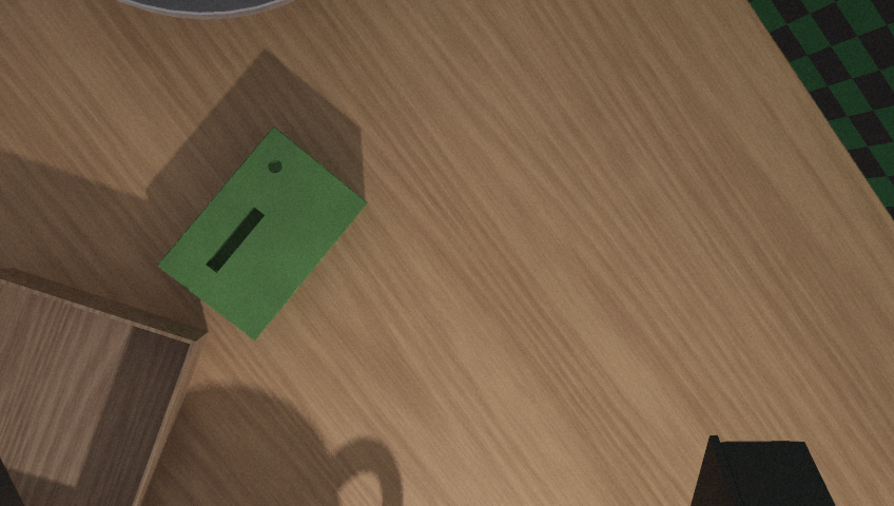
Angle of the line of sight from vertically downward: 9°
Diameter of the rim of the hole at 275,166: 7 millimeters
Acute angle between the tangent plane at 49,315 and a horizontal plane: 0°
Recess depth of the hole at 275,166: 3 millimeters
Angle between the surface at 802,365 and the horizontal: 0°
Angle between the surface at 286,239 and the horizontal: 0°
